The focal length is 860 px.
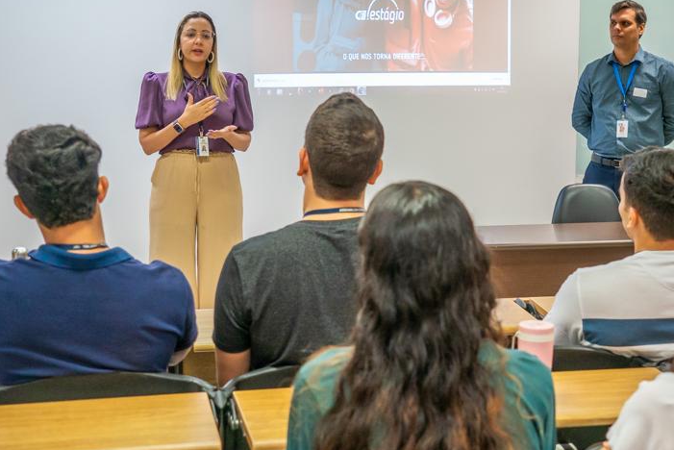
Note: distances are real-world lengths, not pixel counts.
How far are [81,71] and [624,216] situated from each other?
3.53 m

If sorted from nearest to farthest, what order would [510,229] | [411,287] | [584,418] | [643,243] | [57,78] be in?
[411,287]
[584,418]
[643,243]
[510,229]
[57,78]

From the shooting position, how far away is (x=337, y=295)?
196 centimetres

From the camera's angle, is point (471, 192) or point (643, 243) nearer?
point (643, 243)

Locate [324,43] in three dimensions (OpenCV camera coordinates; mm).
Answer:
(-72, -1067, 5076)

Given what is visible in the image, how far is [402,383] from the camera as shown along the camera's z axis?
1.22m

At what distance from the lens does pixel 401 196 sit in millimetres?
1295

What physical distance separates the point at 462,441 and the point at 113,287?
929 mm

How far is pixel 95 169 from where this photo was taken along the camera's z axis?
2000 millimetres

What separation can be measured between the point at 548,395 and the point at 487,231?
8.84 ft

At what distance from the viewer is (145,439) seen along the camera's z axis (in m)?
1.57

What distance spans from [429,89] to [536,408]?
4.11 metres

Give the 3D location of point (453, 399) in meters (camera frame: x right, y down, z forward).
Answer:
(0.17, 0.25, 1.22)

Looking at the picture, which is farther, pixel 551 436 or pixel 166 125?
pixel 166 125

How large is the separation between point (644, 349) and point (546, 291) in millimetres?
1656

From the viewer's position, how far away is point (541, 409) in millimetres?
1299

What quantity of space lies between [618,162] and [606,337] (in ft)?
9.80

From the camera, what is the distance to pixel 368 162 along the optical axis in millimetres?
2111

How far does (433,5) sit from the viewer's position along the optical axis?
5172mm

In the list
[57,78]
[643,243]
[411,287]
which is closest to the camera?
[411,287]

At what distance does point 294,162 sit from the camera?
5.17m

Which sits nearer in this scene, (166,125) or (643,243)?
(643,243)

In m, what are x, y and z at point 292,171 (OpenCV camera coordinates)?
(-0.26, -0.32, 5.19)
